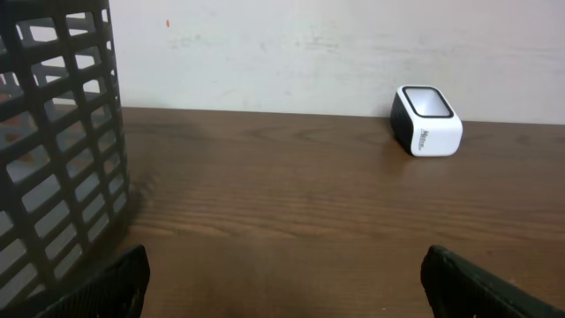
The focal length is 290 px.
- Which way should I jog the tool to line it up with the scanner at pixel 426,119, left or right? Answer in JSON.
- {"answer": "right"}
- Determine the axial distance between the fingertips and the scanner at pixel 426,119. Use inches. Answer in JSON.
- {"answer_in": 14}
